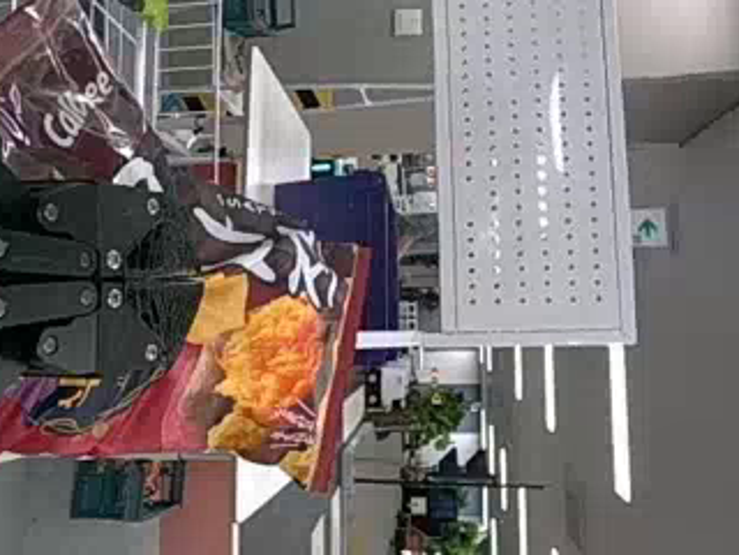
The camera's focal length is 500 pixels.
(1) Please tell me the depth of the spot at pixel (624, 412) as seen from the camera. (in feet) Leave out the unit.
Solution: 9.8
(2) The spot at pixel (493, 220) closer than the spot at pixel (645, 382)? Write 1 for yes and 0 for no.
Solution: 1
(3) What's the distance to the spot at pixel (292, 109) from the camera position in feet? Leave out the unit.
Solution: 5.1
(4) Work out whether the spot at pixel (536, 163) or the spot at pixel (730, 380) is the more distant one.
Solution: spot at pixel (730, 380)
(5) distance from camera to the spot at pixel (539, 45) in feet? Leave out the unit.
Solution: 1.6
